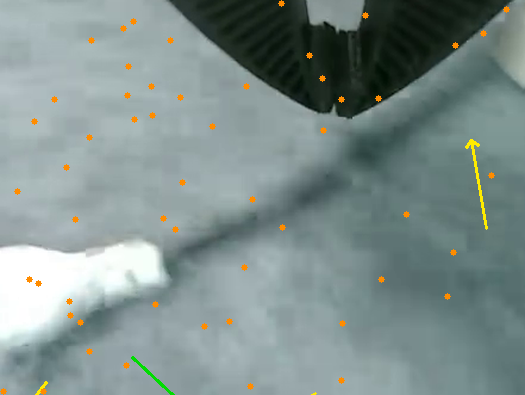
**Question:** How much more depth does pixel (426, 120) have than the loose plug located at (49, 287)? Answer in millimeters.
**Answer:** 28 millimeters

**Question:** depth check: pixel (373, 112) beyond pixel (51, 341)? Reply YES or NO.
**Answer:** YES

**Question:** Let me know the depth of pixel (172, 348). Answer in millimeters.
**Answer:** 117 millimeters

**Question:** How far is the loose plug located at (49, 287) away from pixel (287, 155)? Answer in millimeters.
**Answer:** 63 millimeters

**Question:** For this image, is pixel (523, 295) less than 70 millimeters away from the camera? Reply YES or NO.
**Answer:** NO

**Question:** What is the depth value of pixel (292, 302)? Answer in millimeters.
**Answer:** 124 millimeters

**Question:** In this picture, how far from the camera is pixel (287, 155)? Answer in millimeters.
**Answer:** 138 millimeters

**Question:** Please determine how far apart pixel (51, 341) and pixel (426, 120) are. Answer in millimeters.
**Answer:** 108 millimeters

